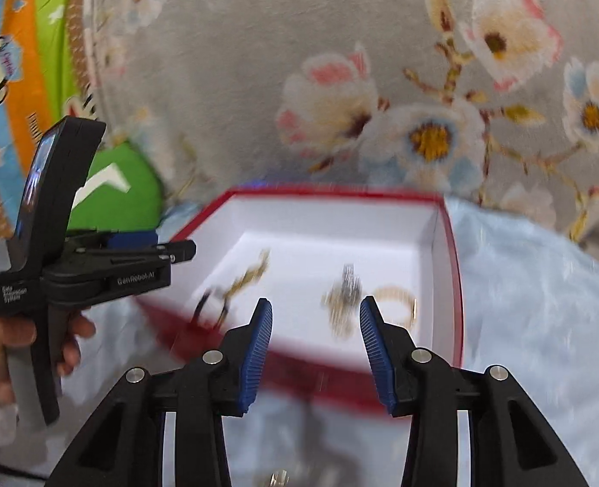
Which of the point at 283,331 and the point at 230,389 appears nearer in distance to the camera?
the point at 230,389

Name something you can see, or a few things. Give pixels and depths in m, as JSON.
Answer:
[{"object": "box", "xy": [454, 274], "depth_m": 0.212}]

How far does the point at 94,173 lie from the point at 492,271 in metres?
0.826

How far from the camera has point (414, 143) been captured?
0.373 m

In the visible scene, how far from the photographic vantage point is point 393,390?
6.4cm

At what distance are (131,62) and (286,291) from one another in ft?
1.938

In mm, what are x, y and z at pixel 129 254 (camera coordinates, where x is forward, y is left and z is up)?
(141, 104, -7)

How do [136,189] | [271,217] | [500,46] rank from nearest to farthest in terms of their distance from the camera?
[500,46] → [271,217] → [136,189]

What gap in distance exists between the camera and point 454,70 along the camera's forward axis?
0.879 feet

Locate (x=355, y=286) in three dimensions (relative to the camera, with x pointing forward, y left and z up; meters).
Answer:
(0.331, -0.070, -0.054)

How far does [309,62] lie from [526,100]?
338 millimetres

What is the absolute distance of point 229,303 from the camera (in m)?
0.340

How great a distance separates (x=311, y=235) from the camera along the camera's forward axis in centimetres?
42.9

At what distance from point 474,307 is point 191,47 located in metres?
0.613

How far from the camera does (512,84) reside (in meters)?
0.238

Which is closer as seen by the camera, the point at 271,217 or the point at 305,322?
the point at 305,322

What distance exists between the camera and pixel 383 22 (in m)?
0.261

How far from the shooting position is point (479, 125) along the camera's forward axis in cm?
30.7
